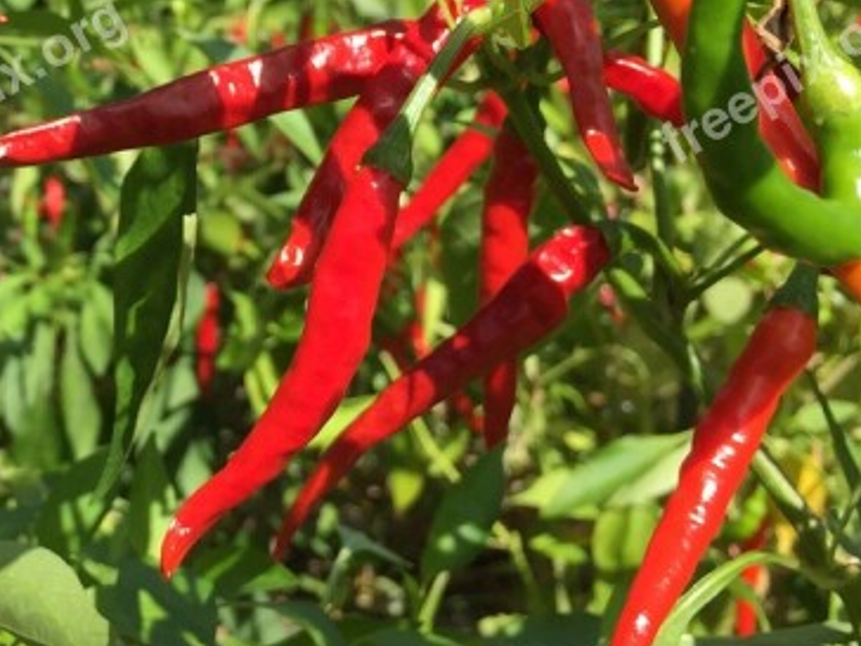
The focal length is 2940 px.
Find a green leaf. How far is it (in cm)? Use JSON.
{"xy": [145, 285], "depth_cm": 60.2}
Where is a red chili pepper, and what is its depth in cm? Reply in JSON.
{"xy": [209, 98], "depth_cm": 57.8}
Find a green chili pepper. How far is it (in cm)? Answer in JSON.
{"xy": [821, 98], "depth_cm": 46.5}
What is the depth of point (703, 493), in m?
0.54
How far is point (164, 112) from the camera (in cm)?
57.6
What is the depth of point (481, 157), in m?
0.67
